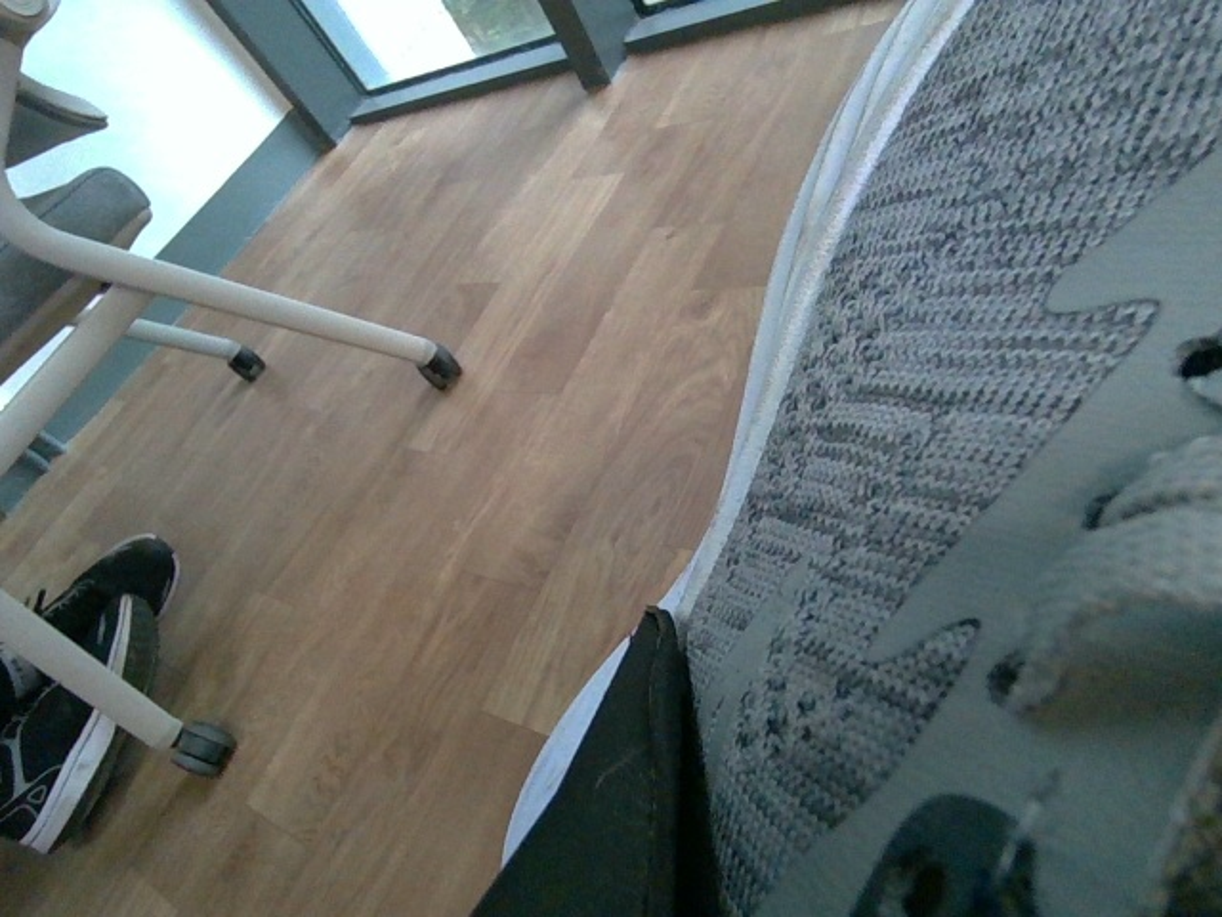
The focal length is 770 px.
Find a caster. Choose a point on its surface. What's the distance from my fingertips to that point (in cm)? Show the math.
Where the fingertips would meet: pixel (677, 630), depth ≈ 10.2 cm
Caster: pixel (205, 746), depth ≈ 76.8 cm
Forward = object depth − fingertip depth = 76.8 − 10.2 = 66.6 cm
Right of the fingertips ≈ -42.1 cm
Down from the fingertips ≈ 26.0 cm
Straight-line distance = √(forward² + right² + down²) = √(66.6² + (-42.1)² + 26.0²) = 83.0 cm
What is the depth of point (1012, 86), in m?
0.08
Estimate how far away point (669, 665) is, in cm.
7.9
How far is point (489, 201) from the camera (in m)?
1.20
